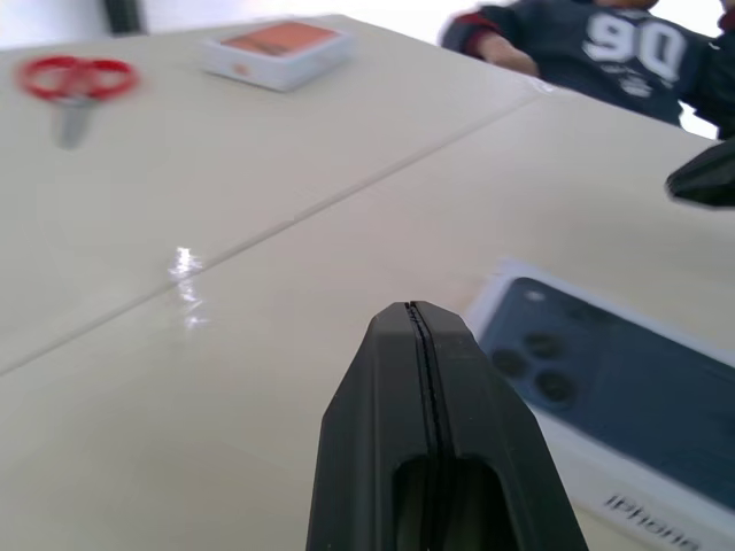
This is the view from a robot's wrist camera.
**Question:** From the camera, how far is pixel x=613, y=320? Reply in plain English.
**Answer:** Measured from the camera, pixel x=613, y=320 is 20.4 cm away.

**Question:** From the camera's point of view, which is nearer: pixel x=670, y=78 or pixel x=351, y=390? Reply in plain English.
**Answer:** Between pixel x=670, y=78 and pixel x=351, y=390, the one more in the foreground is pixel x=351, y=390.

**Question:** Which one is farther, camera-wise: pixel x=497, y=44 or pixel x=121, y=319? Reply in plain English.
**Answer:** Of pixel x=497, y=44 and pixel x=121, y=319, the camera is farther from pixel x=497, y=44.

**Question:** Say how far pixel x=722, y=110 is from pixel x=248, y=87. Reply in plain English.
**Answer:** The 3D distance between pixel x=722, y=110 and pixel x=248, y=87 comes to 93.9 cm.

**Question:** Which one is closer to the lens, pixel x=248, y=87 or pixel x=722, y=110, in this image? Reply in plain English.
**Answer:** Of pixel x=248, y=87 and pixel x=722, y=110, the shallower in depth is pixel x=248, y=87.

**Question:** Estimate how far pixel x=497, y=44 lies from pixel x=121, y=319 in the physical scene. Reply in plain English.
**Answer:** From pixel x=121, y=319 to pixel x=497, y=44 it is 90.4 cm.

